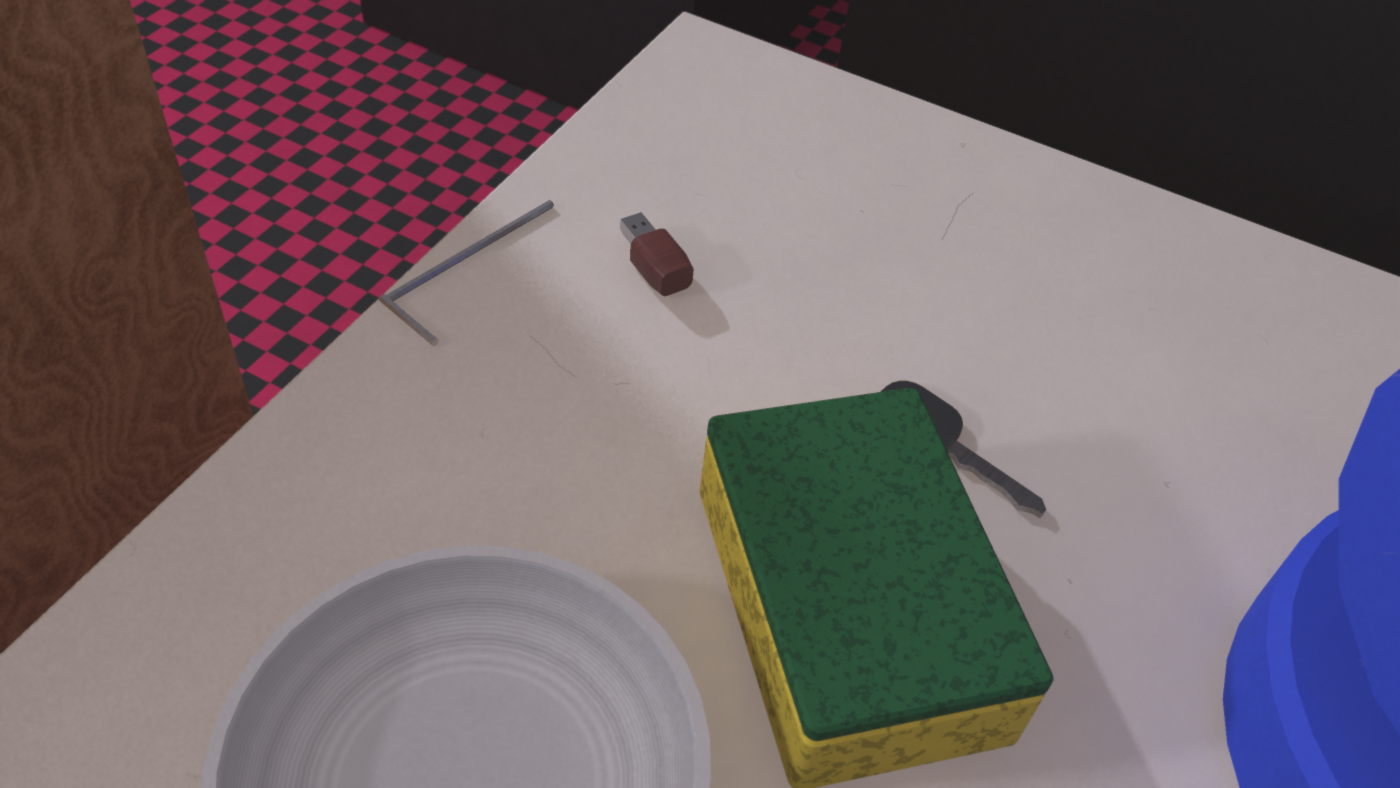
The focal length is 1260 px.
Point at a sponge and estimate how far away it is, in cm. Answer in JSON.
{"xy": [866, 588], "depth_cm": 30.2}
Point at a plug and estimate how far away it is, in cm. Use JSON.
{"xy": [657, 255], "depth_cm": 40.5}
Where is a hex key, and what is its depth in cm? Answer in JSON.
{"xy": [449, 264], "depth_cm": 40.9}
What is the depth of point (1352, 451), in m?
0.270
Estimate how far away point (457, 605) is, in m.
0.315
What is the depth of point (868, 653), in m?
0.290
